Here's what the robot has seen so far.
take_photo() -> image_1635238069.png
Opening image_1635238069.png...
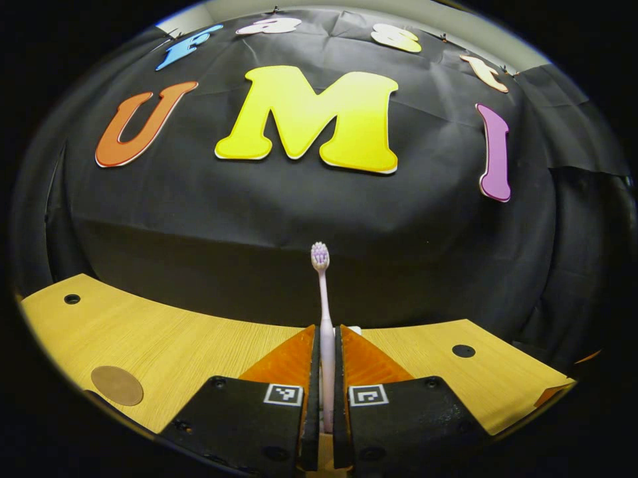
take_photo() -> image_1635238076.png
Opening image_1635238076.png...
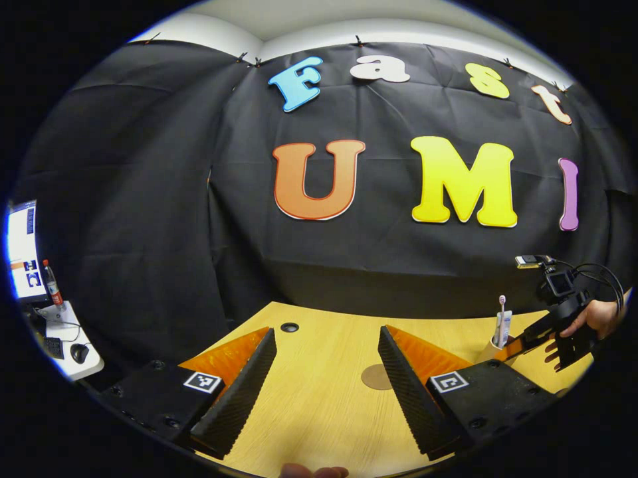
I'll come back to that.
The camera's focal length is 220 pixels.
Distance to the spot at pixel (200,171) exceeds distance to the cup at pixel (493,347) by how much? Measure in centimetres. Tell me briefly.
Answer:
42.3 centimeters, approximately.
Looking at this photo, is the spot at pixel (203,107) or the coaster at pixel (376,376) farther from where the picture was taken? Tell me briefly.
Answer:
The spot at pixel (203,107) is farther.
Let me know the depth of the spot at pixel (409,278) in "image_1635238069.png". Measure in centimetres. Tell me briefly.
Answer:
Roughly 42.5 centimeters.
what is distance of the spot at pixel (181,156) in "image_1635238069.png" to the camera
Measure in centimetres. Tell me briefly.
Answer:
That's 34.4 centimeters.
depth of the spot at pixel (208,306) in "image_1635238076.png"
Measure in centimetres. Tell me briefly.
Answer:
Roughly 72.9 centimeters from the viewpoint.
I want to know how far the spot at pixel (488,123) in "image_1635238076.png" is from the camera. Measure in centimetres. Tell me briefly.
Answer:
That's 42.6 centimeters.
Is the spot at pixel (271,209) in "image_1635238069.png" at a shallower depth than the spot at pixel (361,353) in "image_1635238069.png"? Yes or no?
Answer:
no
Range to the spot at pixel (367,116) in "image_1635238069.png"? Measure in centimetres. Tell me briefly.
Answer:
36.3 centimeters, roughly.
